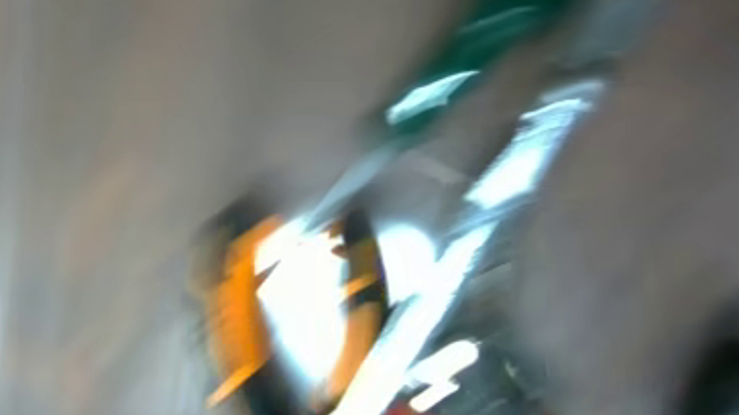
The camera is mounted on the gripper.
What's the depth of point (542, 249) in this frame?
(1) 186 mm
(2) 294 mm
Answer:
1
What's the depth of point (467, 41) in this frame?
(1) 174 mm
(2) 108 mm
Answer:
1
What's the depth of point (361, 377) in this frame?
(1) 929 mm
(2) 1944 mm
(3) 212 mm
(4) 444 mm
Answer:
3
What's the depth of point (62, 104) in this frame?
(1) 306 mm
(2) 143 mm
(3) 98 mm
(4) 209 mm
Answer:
4
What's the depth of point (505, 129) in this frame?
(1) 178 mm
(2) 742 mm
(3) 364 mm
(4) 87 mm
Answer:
1
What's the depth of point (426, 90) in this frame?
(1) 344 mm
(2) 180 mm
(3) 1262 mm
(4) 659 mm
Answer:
2
